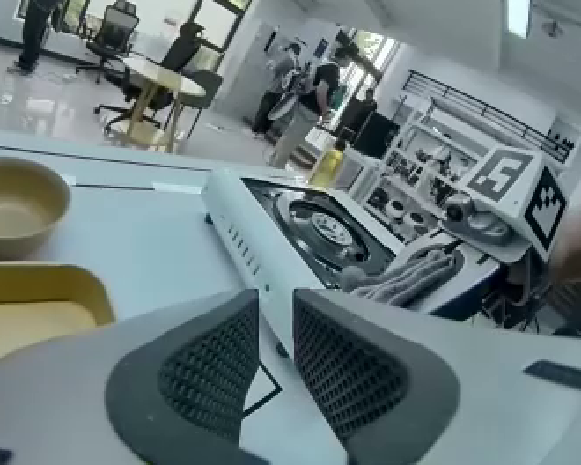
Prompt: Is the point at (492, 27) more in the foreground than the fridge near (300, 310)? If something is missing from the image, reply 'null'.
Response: null

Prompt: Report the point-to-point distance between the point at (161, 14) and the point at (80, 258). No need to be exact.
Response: Roughly 17 feet

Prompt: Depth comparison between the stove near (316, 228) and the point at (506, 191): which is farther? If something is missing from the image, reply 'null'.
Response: The stove near (316, 228)

